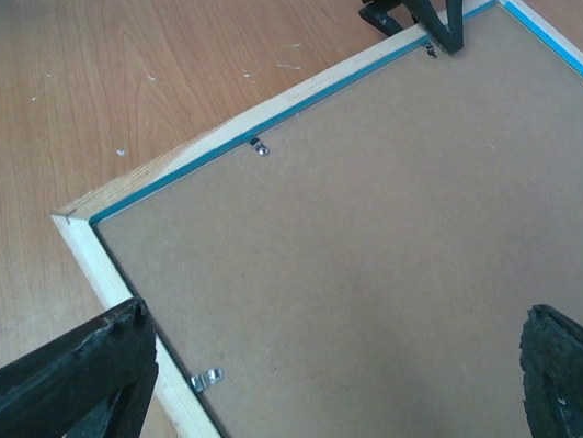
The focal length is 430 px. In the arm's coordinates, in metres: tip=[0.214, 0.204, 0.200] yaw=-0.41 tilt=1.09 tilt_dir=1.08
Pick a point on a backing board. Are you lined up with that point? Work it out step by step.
Backing board: at (359, 270)
Going straight down, the gripper lands at: (291, 406)
Error right in the picture ≈ 0.042 m
Error up in the picture ≈ 0.084 m
Picture right, in the arm's axes = (cos(yaw), sin(yaw)) = (cos(-0.41), sin(-0.41)) = (0.917, -0.399)
Picture up, in the arm's axes = (-sin(yaw), cos(yaw)) = (0.399, 0.917)
Move = error right * picture right + error up * picture up = 0.042 * (0.917, -0.399) + 0.084 * (0.399, 0.917) = (0.072, 0.060) m
New position = tip + move = (0.214, 0.204) + (0.072, 0.060) = (0.286, 0.264) m
Distance to move = sqrt(0.072^2 + 0.060^2) = 0.094 m
Lined up (within 0.02 m)? 0.094 >= 0.02, so no
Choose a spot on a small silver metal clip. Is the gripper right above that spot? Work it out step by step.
Small silver metal clip: at (201, 382)
Going straight down, the gripper lands at: (291, 406)
Error right in the picture ≈ -0.053 m
Error up in the picture ≈ 0.011 m
Picture right, in the arm's axes = (cos(yaw), sin(yaw)) = (cos(-0.41), sin(-0.41)) = (0.917, -0.399)
Picture up, in the arm's axes = (-sin(yaw), cos(yaw)) = (0.399, 0.917)
Move = error right * picture right + error up * picture up = -0.053 * (0.917, -0.399) + 0.011 * (0.399, 0.917) = (-0.044, 0.031) m
New position = tip + move = (0.214, 0.204) + (-0.044, 0.031) = (0.170, 0.235) m
Distance to move = sqrt((-0.044)^2 + 0.031^2) = 0.054 m
Lined up (within 0.02 m)? 0.054 >= 0.02, so no
